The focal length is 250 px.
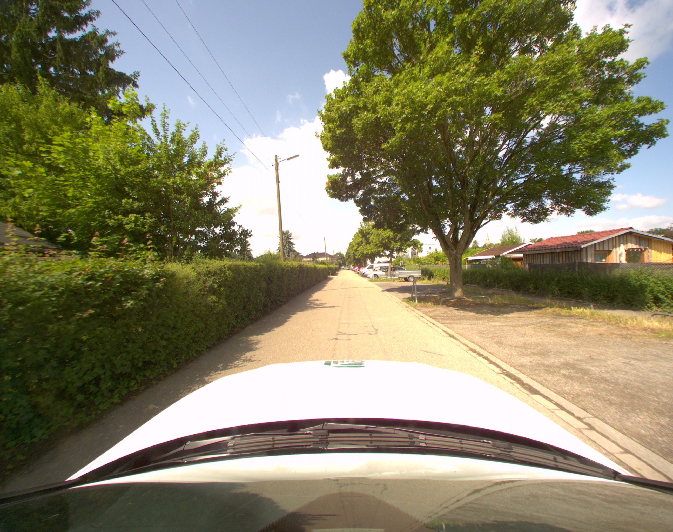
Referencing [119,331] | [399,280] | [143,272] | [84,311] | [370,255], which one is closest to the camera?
[84,311]

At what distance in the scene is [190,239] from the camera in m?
7.20

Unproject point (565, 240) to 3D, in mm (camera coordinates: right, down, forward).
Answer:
(12957, -1382, 14525)

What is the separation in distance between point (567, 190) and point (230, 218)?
10.9 meters

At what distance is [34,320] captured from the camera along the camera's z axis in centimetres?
229

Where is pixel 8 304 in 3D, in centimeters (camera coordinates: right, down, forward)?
(-275, 33, 208)

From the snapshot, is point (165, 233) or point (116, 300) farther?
point (165, 233)

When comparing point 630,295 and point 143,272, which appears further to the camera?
point 630,295

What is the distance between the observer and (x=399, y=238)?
27190mm

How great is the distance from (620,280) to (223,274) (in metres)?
12.4

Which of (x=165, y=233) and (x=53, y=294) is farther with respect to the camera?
(x=165, y=233)

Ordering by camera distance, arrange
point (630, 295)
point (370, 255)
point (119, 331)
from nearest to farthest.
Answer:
point (119, 331), point (630, 295), point (370, 255)

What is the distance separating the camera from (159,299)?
12.2 ft

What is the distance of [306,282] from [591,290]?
13652 mm

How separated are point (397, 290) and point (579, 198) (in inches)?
351

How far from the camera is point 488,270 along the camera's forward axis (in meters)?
16.2

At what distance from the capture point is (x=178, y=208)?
6682 mm

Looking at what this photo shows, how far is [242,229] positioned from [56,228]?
5.10 metres

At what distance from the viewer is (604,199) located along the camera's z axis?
867 centimetres

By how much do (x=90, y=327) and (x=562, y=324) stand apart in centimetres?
861

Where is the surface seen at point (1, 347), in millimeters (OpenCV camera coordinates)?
(-2885, 697, 2140)

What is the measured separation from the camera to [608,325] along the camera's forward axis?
19.4 feet

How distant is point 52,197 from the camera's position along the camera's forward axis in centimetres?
575
